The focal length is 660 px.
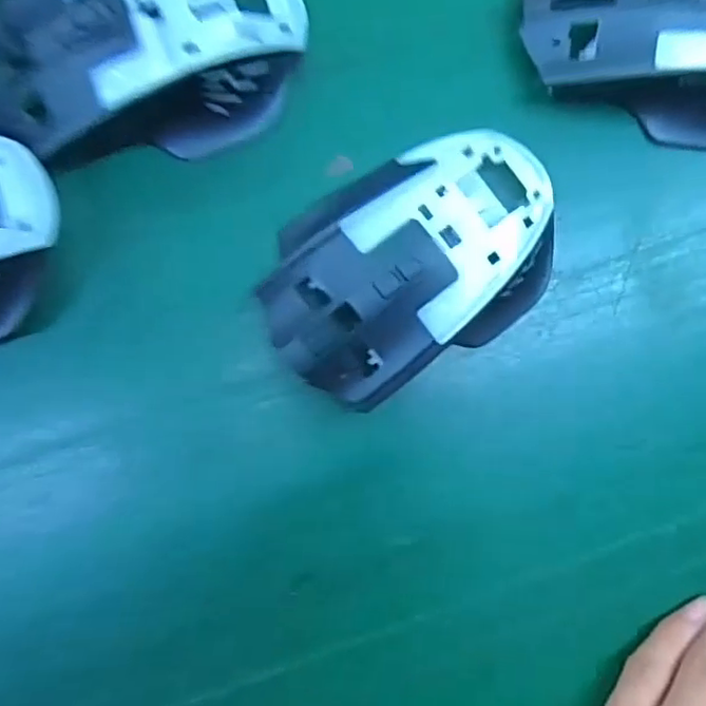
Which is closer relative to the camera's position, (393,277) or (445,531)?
(393,277)

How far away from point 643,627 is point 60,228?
0.26 m

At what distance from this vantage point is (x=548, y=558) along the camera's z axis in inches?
9.74

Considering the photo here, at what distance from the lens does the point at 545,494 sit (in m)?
0.25

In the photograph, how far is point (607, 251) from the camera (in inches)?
10.03

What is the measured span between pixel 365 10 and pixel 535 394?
283 mm

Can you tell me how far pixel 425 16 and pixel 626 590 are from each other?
34.7 cm

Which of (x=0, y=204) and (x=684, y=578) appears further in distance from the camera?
(x=684, y=578)

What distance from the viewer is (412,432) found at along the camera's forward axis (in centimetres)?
24.4

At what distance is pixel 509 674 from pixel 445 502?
6.8 centimetres

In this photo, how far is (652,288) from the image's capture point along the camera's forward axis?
0.26 m

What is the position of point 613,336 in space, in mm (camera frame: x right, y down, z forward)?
(102, -7, 253)

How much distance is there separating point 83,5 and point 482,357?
0.584 feet

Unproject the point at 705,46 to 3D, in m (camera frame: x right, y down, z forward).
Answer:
(0.122, -0.105, 0.224)

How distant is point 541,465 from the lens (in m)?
0.25

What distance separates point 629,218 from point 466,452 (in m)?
0.11

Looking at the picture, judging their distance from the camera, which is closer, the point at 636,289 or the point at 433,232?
the point at 433,232

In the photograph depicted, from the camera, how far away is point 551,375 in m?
0.25

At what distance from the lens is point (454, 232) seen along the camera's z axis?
0.725 ft

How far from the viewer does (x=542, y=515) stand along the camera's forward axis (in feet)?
0.81

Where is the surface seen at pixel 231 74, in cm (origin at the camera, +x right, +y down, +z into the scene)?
(-4.1, -9.6, 22.9)
